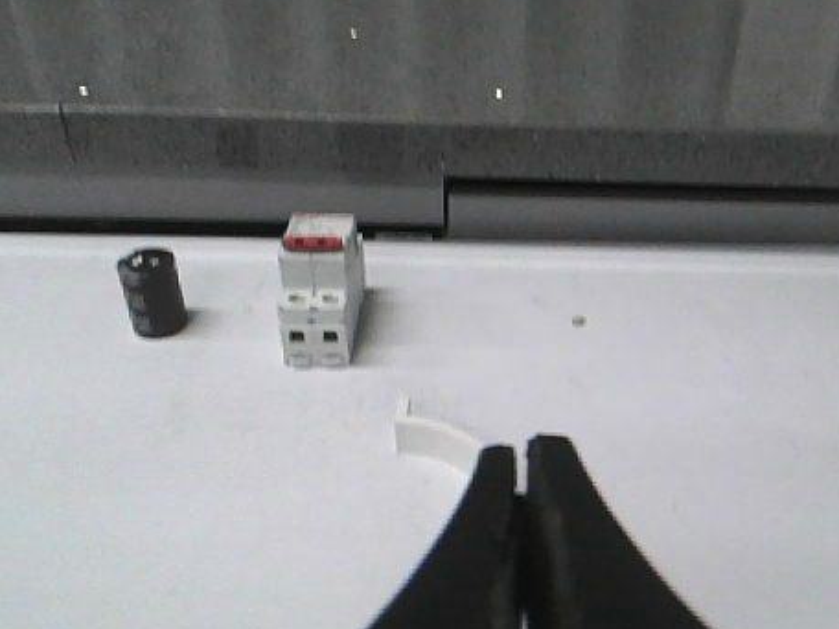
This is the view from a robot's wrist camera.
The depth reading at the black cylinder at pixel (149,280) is 495 millimeters.
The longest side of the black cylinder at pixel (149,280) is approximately 50 millimeters.
